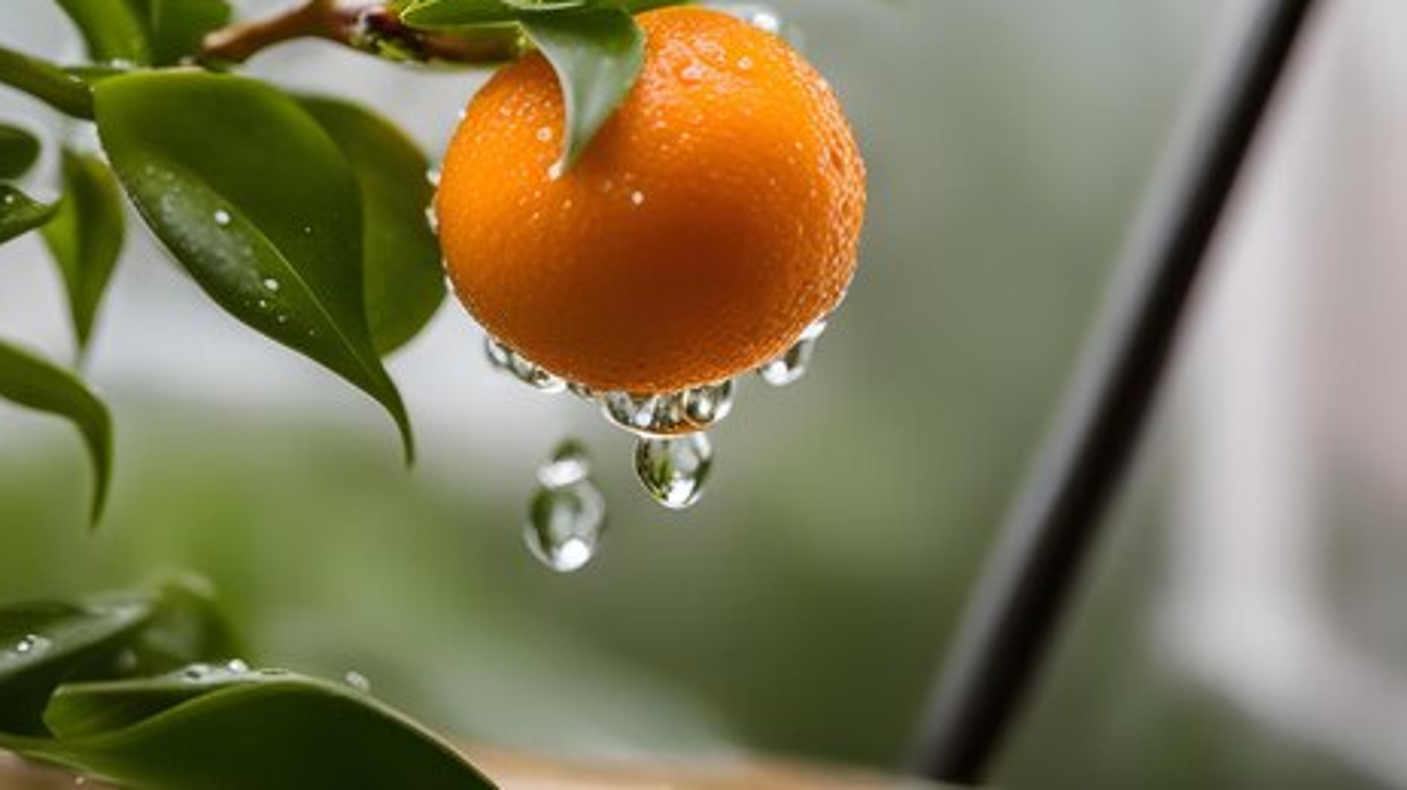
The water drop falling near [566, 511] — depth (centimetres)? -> 33.4 centimetres or so.
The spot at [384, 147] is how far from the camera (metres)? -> About 0.296 metres.
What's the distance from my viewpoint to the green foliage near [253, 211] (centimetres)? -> Depth: 26.5 centimetres.
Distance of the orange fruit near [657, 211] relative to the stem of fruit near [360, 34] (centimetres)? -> Around 4.8 centimetres, point to point.
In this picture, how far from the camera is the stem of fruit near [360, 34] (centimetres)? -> It's about 28.4 centimetres away.
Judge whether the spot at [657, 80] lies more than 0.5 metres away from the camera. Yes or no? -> no
